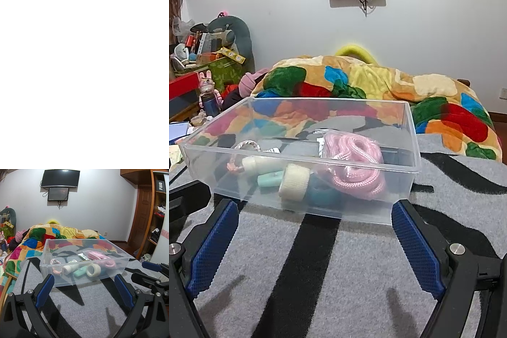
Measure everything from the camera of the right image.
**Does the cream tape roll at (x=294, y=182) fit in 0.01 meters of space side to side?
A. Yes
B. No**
B.

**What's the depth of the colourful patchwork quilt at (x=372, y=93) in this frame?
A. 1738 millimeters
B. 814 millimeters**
B.

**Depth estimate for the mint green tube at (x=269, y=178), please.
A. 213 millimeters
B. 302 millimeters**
A.

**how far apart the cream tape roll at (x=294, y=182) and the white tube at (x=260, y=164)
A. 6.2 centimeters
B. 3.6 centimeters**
B.

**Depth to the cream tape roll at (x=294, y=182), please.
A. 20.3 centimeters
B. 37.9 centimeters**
A.

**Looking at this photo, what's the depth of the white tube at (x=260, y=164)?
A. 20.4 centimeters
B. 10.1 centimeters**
A.

